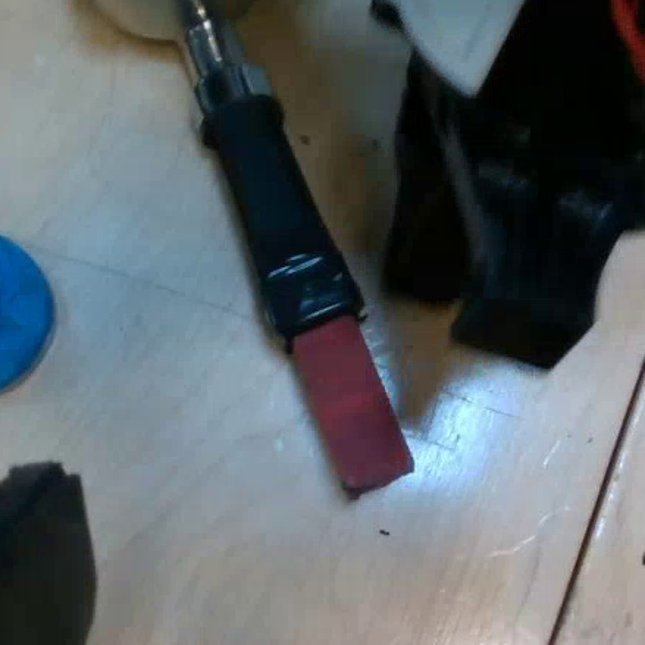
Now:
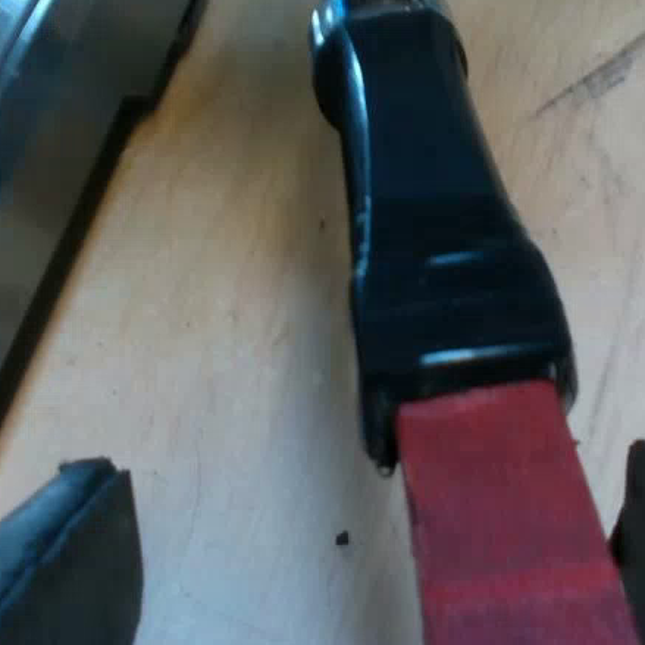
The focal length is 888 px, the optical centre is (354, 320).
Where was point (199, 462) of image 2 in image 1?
[117, 70]
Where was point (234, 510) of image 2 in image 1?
[143, 117]
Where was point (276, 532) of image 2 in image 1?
[177, 142]
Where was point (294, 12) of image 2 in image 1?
out of view
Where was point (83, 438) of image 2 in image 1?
[14, 30]
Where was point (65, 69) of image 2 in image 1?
out of view
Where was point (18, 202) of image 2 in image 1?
out of view
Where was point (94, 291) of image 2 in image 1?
out of view
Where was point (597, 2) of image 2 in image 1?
out of view
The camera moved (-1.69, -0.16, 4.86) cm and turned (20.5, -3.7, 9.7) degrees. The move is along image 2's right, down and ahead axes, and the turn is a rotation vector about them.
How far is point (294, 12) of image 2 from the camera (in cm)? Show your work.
In image 1: out of view, so can't triangulate
Depth by eye ≈ 34.2 cm
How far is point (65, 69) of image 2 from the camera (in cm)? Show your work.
In image 1: out of view, so can't triangulate
Depth by eye ≈ 25.9 cm
